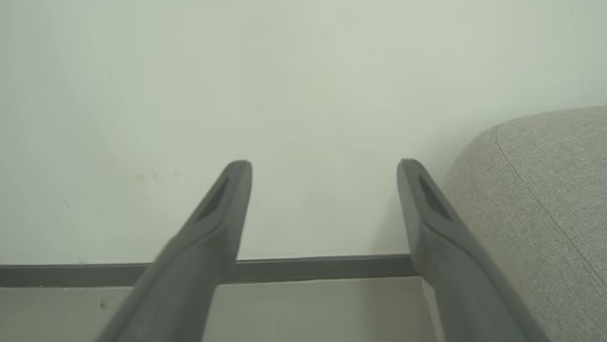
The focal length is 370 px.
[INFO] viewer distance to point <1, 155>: 20.1 inches.
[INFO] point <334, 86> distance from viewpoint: 16.5 inches.
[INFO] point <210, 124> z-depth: 18.2 inches.
